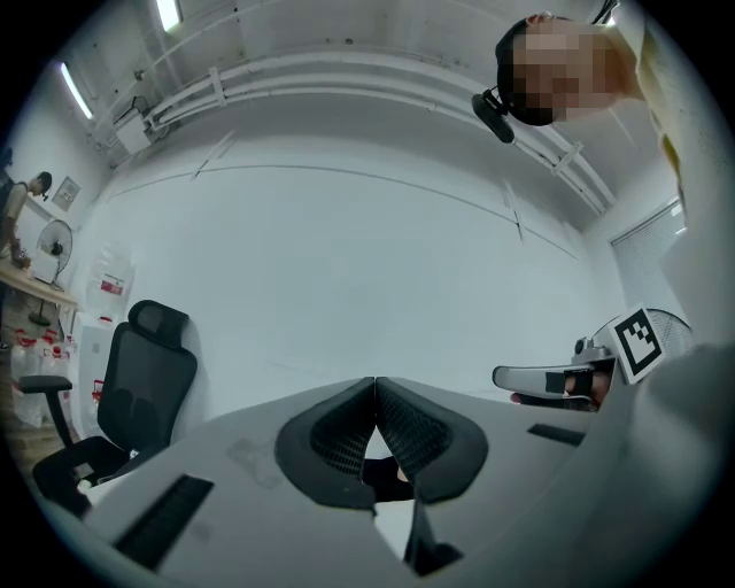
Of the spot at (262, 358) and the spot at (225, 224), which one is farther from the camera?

the spot at (225, 224)

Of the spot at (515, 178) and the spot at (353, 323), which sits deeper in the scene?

the spot at (515, 178)

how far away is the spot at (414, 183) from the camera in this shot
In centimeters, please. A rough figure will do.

96 cm

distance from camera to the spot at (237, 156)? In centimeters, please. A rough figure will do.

92 cm

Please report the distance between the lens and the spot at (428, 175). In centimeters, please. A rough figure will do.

101 cm

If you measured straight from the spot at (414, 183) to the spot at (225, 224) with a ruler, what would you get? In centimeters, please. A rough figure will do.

112 cm

